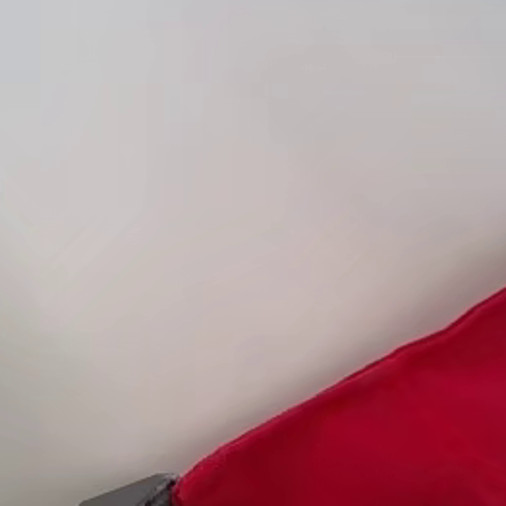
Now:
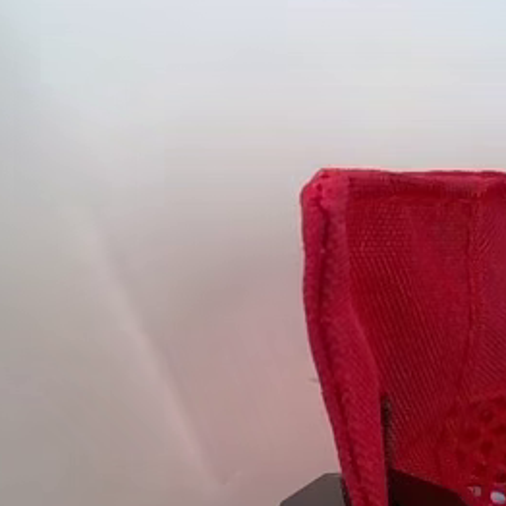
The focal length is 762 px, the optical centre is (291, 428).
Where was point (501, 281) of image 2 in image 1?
moved
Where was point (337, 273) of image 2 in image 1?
moved
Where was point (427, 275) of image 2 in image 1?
moved
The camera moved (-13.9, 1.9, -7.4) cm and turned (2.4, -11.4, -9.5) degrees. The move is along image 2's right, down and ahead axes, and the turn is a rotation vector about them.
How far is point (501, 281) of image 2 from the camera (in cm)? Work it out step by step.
Match in image 1: it moved, so can't triangulate
Depth ≈ 10.8 cm
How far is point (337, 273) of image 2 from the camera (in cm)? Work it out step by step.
Match in image 1: it moved, so can't triangulate
Depth ≈ 7.7 cm
